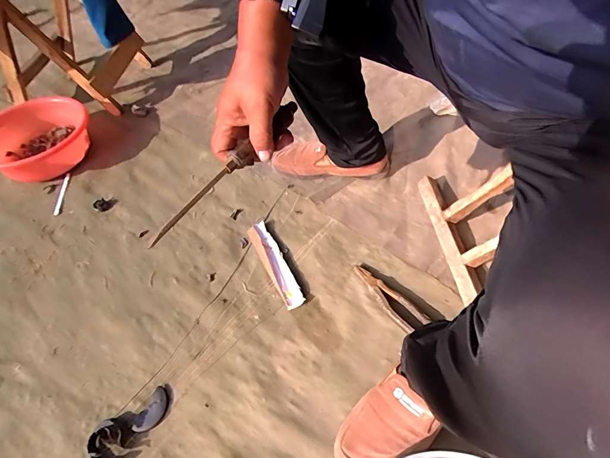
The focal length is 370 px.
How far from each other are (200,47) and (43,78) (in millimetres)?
484

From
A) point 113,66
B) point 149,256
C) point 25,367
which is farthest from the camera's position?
point 113,66

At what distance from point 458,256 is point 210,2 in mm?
1371

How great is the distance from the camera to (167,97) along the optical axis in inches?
42.14

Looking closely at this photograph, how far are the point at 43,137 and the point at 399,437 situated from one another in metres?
1.107

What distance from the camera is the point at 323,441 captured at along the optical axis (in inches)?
20.72

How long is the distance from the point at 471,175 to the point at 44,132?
3.559ft

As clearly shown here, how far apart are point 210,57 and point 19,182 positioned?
632mm

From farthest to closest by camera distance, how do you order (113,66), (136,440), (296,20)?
(113,66) > (136,440) > (296,20)

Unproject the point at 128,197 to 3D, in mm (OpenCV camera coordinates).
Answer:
(-405, -73, 846)

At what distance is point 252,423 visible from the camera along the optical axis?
21.56 inches

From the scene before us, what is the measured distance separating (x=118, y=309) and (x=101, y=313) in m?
0.028

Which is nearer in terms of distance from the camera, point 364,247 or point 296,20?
point 296,20

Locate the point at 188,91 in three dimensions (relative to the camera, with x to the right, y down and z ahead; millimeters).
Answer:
(-335, -394, 1060)

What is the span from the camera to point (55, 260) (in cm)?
73.0

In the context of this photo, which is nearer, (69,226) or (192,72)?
(69,226)

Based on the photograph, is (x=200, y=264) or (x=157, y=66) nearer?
(x=200, y=264)

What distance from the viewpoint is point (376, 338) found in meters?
0.605

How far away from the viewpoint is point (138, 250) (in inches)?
29.51

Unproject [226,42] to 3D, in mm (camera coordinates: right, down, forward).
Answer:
(-263, -622, 1234)

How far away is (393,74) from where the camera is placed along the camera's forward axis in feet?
3.409

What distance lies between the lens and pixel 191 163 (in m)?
0.892

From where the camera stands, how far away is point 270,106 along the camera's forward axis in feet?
1.253
